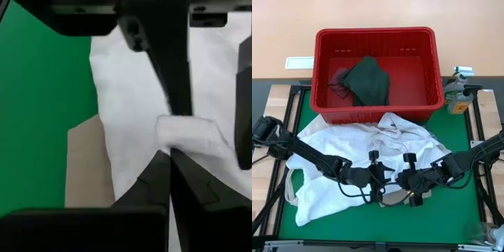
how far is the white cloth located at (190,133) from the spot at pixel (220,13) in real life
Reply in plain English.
The white cloth located at (190,133) lies at a distance from the spot at pixel (220,13) of about 66 mm.
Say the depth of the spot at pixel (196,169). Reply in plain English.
The distance between the camera and the spot at pixel (196,169) comes out to 81 mm.
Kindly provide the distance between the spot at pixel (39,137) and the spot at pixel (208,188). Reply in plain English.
The real-world distance between the spot at pixel (39,137) and the spot at pixel (208,188) is approximately 254 mm.
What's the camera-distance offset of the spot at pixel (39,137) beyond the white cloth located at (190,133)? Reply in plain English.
The spot at pixel (39,137) sits deeper in the scene than the white cloth located at (190,133), by 176 mm.
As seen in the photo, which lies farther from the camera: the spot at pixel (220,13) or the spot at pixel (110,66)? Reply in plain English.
Comparing how far the spot at pixel (220,13) and the spot at pixel (110,66) are from the camera, the farther is the spot at pixel (110,66).
